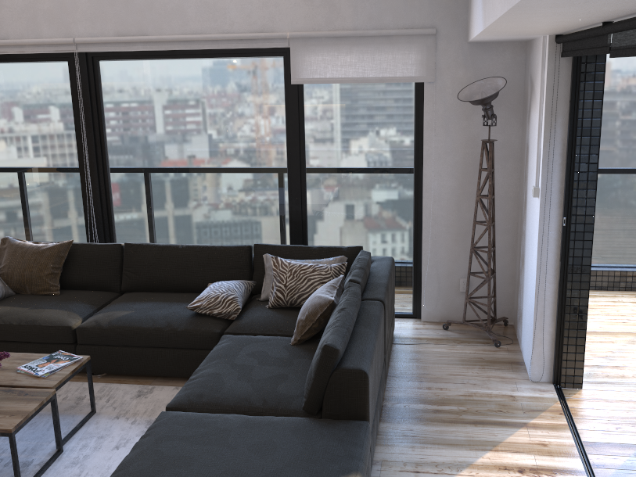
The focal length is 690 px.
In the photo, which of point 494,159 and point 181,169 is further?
point 181,169

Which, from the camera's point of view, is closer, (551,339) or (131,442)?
(131,442)

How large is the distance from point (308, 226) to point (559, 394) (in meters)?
2.22

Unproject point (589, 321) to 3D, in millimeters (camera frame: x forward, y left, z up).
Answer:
(5293, -2091, -642)

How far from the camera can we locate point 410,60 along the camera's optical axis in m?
4.85

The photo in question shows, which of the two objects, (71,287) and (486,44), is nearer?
(486,44)

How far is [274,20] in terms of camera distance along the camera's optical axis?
495cm

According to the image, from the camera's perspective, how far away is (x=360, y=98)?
5.06m

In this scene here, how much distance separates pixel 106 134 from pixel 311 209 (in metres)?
1.71

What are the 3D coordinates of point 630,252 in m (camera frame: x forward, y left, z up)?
(6.01, -2.74, -0.12)

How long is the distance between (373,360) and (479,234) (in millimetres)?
2060

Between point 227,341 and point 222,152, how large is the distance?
180cm

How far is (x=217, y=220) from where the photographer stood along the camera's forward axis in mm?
5472

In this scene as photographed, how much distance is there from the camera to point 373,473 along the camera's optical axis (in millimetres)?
3324

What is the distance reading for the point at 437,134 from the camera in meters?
4.95

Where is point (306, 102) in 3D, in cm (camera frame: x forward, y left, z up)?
(513, 9, 101)

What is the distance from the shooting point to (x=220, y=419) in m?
3.15

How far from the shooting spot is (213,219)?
18.0ft

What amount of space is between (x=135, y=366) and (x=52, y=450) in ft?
2.82

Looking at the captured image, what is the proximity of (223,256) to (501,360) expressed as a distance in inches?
79.9

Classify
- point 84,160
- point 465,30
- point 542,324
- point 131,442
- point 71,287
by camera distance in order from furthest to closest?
point 84,160, point 71,287, point 465,30, point 542,324, point 131,442

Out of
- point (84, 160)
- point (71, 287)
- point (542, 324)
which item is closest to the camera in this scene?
point (542, 324)

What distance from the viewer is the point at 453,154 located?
4.97 metres
